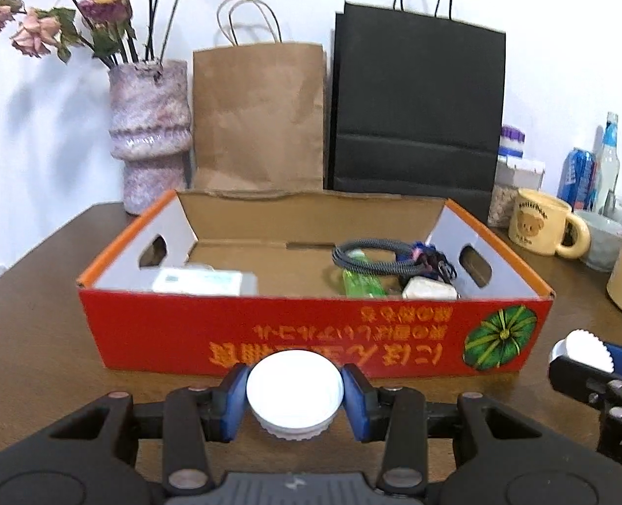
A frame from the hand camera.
Estimate the camera's range to point (308, 429).
[1] 5.8 centimeters
[2] 11.6 centimeters
-> 2
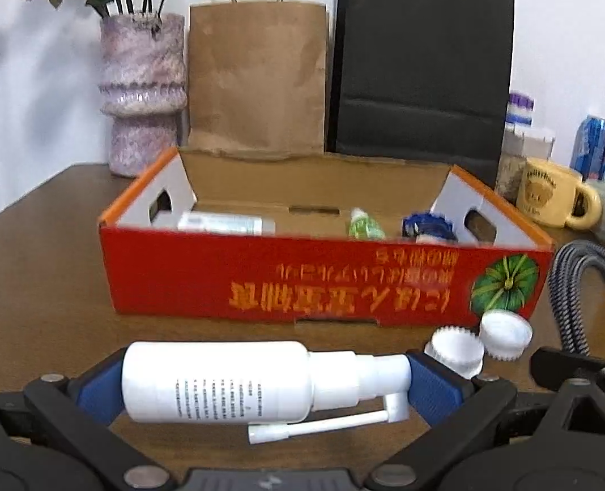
Estimate the camera's range to point (4, 104).
[1] 32.4 centimeters
[2] 61.4 centimeters
-> 2
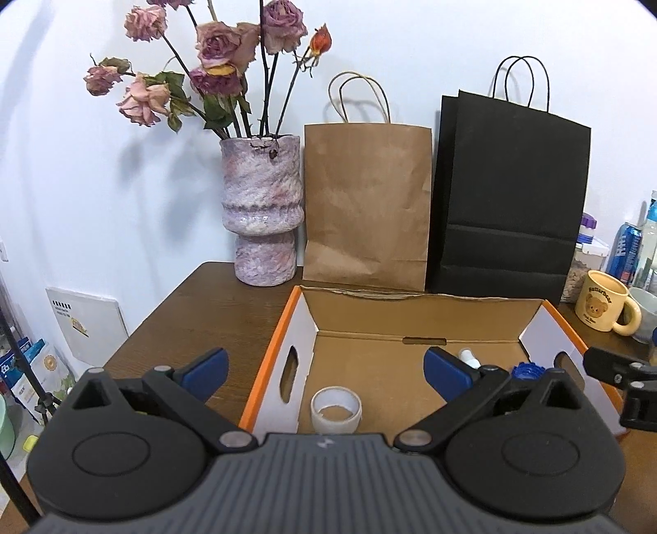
Estimate the camera's range to point (473, 405).
[1] 7.1 centimeters
[2] 22.4 centimeters
[3] 12.6 centimeters
-> 1
